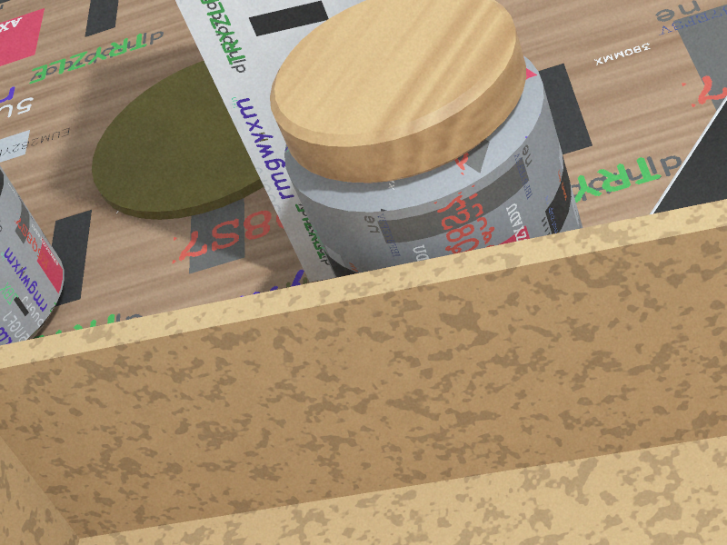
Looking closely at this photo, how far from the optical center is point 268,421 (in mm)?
346

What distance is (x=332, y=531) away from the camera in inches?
14.14

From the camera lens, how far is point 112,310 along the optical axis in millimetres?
464

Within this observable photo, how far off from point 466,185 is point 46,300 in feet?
0.670

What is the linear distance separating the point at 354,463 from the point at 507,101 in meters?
0.108

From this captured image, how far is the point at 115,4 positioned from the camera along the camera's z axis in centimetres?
63.2

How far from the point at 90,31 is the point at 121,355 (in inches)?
12.78

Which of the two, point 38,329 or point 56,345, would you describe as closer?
point 56,345

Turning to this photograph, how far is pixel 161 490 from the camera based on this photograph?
1.210 ft

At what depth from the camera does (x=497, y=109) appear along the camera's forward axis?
310 mm

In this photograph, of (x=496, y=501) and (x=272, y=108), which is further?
(x=496, y=501)

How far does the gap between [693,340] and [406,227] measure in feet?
0.242

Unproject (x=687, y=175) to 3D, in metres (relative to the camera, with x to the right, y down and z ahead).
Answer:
(0.100, -0.030, 0.409)

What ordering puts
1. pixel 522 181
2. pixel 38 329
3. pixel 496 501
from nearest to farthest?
pixel 522 181 → pixel 496 501 → pixel 38 329

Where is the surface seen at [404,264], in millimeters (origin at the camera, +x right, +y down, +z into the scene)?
(10, -2, 317)

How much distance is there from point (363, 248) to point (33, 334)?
17.9cm

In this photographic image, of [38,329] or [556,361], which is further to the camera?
[38,329]

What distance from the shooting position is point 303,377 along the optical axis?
0.334 metres

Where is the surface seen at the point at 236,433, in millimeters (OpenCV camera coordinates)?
(-33, 43, 350)

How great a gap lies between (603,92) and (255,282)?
13.8 cm

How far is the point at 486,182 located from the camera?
31.3 cm

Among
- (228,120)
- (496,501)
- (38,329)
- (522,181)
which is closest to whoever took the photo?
(522,181)

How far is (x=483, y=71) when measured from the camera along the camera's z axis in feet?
1.007
